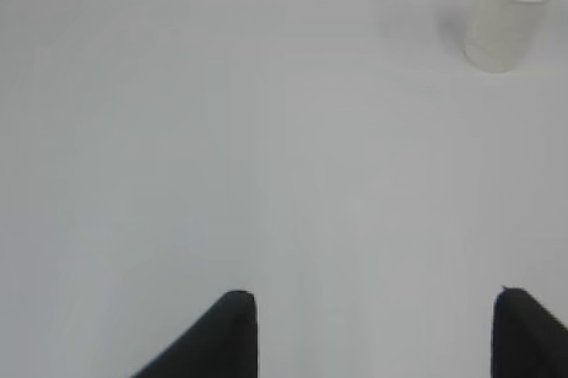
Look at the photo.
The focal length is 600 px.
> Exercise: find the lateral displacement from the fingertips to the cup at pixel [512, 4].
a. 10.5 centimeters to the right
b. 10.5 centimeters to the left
a
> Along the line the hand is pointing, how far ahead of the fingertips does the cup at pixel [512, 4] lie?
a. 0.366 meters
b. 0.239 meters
a
